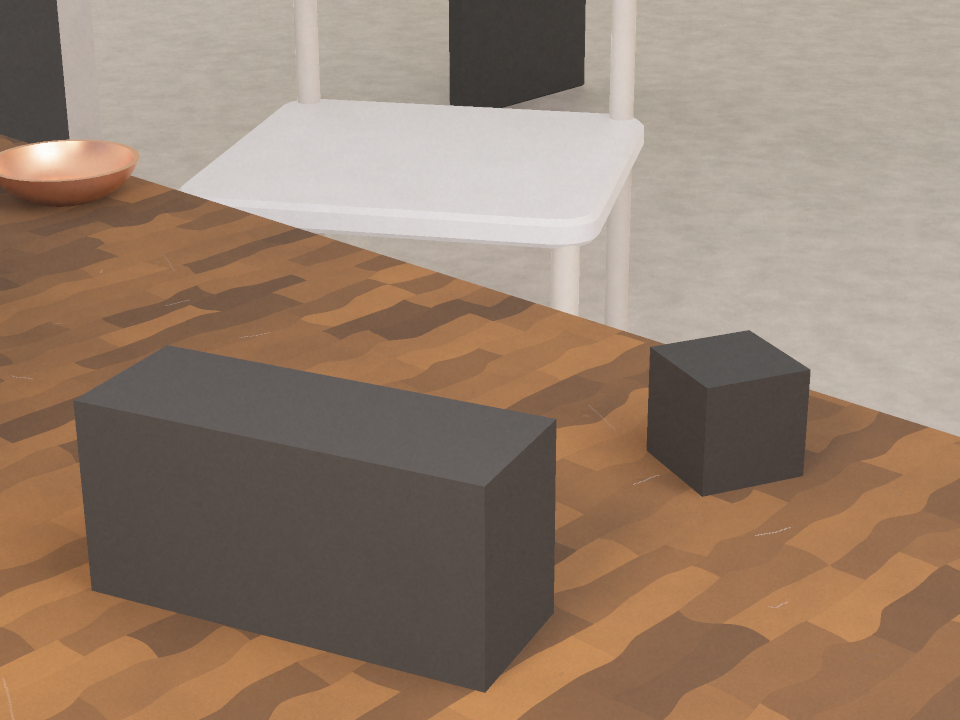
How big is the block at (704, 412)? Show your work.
Actual span ≈ 5.5 cm
Edges: (648, 410), (806, 416)
Span in pixels = √((806 - 648)² + (416 - 410)²) = 158 px
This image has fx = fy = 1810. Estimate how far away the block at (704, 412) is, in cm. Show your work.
Depth = focal length × actual span / span in pixels = 1810 × 5.5 / 158 = 63.0 cm
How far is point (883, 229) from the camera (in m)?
3.186
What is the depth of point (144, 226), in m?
0.886
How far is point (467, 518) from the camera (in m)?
0.484
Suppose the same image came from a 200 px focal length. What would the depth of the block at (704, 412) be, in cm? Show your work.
Depth = focal length × actual span / span in pixels = 200 × 5.5 / 158 = 7.0 cm
